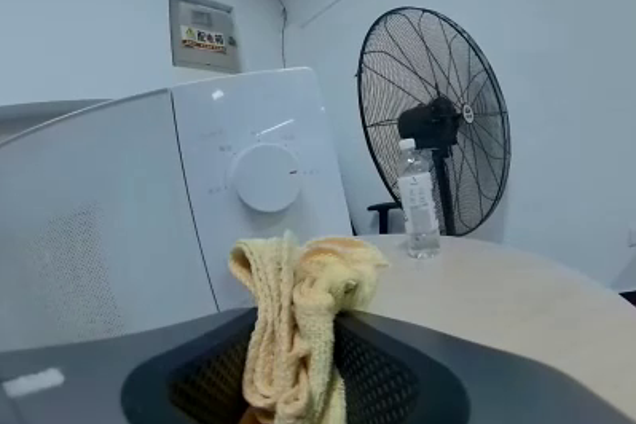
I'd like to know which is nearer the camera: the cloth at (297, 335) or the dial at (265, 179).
the cloth

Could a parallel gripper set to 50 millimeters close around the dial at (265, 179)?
yep

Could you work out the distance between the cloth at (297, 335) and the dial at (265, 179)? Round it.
8 centimeters

